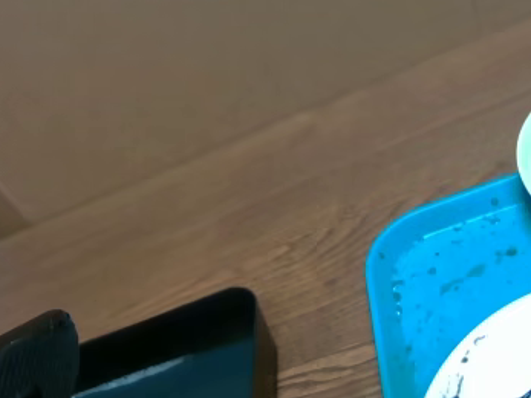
**Question:** In a vertically flipped version of this photo, is the white plate @ (x=517, y=375) on the right or left? Return JSON.
**Answer:** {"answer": "right"}

**Question:** After a quarter turn to the right, which edge would the tray @ (x=423, y=274) be closer to, the top or bottom? Return JSON.
**Answer:** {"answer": "bottom"}

**Question:** If you guide a person sharing the camera's view toward the tray @ (x=423, y=274) by clock directions, with 12 straight ahead, is it closer to 3 o'clock or 9 o'clock? Return JSON.
**Answer:** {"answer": "3 o'clock"}

